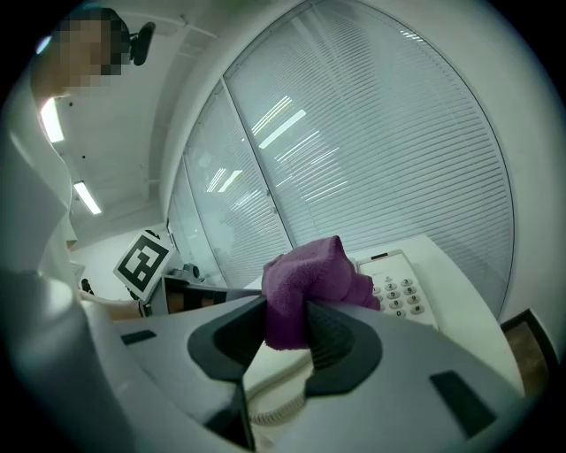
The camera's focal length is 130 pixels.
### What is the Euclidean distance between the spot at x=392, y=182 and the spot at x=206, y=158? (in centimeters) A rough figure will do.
about 141 centimeters

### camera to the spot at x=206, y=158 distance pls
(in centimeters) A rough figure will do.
about 107 centimeters

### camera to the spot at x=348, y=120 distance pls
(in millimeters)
about 429 millimeters

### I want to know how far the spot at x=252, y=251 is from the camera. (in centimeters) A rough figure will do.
about 97 centimeters

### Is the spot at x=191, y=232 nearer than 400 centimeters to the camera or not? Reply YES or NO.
YES

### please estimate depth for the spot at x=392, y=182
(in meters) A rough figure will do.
about 0.41 meters

